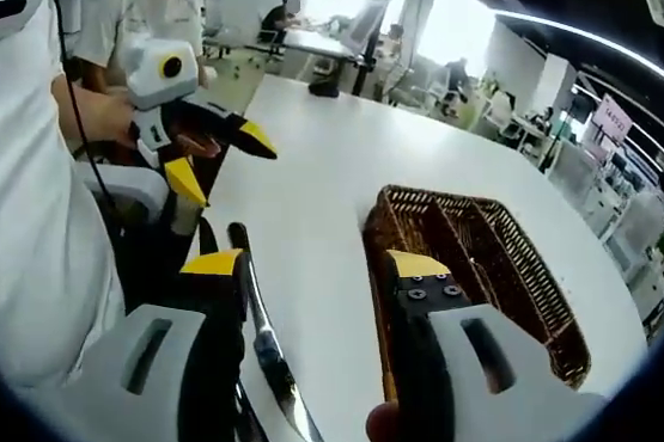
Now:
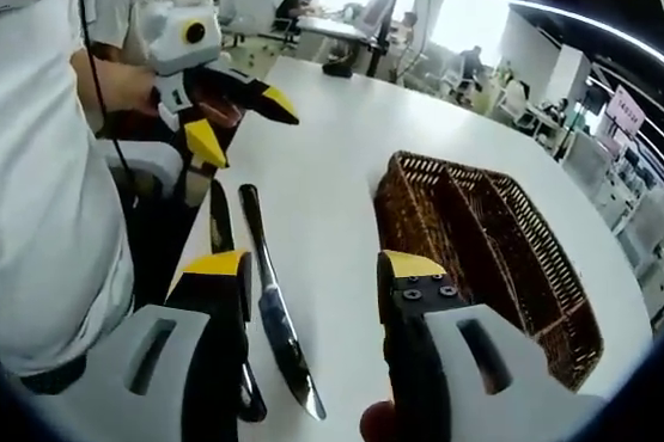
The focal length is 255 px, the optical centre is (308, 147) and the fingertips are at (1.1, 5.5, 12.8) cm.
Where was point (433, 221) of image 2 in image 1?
[421, 252]
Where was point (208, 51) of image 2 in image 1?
[185, 85]
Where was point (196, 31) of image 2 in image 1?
[173, 65]
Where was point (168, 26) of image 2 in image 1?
[145, 60]
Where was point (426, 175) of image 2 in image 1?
[415, 205]
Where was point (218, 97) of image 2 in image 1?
[197, 130]
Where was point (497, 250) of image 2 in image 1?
[484, 278]
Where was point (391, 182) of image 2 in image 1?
[380, 217]
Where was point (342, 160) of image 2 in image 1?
[329, 190]
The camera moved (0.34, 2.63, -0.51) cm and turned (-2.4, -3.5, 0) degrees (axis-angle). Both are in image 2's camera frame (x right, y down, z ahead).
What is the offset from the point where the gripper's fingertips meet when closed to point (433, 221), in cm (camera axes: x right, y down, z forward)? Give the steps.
In image 1: (421, 252)
Lens distortion: too large to triangulate
Depth ≈ 26.5 cm
Right of the camera ≈ 14.7 cm
Down from the camera ≈ 8.7 cm
Offset = (right, down, depth) - fingertips = (14.7, 8.7, 26.5) - (1.1, 5.5, 12.8) = (13.6, 3.2, 13.7) cm
Between the fingers? no
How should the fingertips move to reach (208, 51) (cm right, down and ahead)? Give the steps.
In image 1: (185, 85)
Lens distortion: too large to triangulate
Depth ≈ 25.2 cm
Right of the camera ≈ -11.0 cm
Down from the camera ≈ -10.6 cm
Offset = (right, down, depth) - fingertips = (-11.0, -10.6, 25.2) - (1.1, 5.5, 12.8) = (-12.1, -16.1, 12.4) cm
Between the fingers? no
